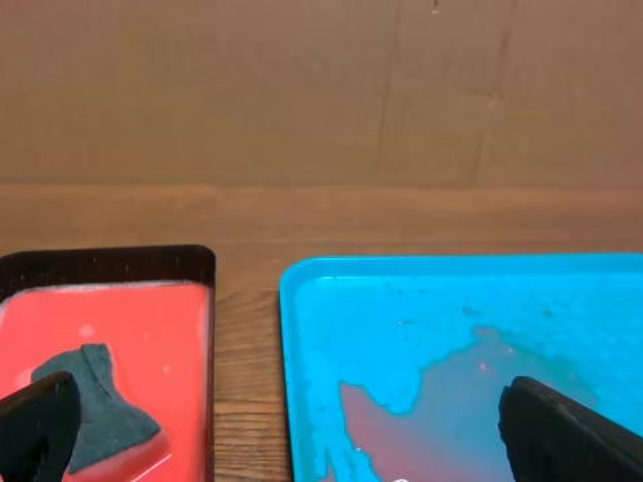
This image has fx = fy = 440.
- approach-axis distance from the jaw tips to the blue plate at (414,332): 21.6 centimeters
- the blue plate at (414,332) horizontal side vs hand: Right
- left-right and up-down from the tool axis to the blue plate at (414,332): 10.1 centimeters right, then 15.1 centimeters down
